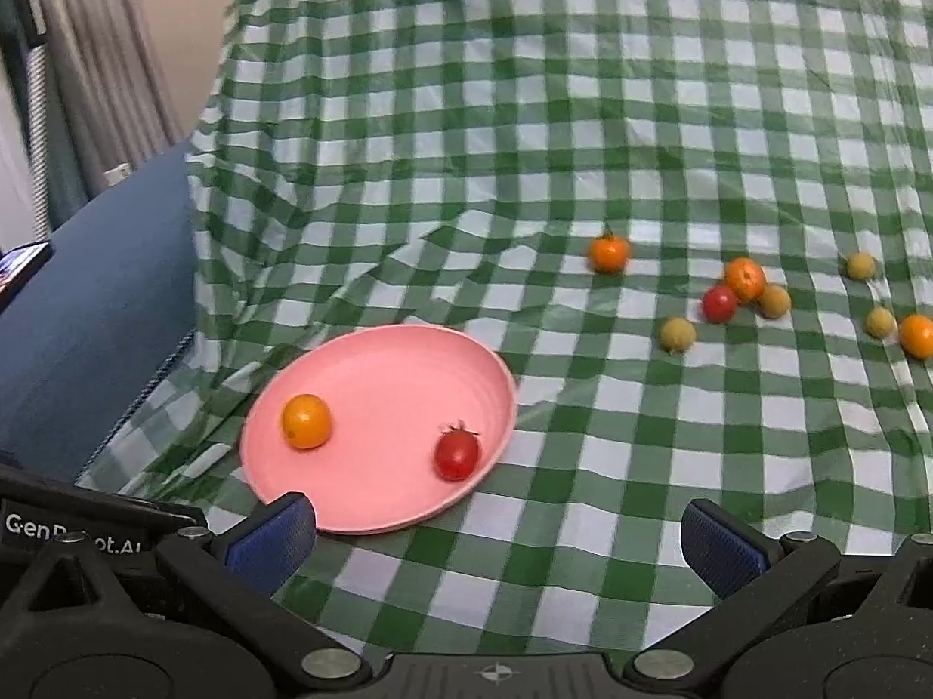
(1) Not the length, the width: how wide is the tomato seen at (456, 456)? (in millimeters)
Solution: Roughly 30 millimeters.
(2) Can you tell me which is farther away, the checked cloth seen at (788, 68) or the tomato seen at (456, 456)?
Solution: The checked cloth.
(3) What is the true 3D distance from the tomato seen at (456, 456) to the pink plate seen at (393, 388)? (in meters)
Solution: Roughly 0.104 meters.
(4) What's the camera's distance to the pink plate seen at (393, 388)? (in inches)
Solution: Roughly 17.0 inches.
